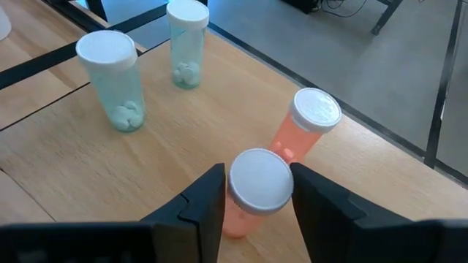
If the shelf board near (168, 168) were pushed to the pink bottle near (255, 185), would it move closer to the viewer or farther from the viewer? closer
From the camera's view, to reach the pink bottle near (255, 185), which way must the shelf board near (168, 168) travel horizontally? right
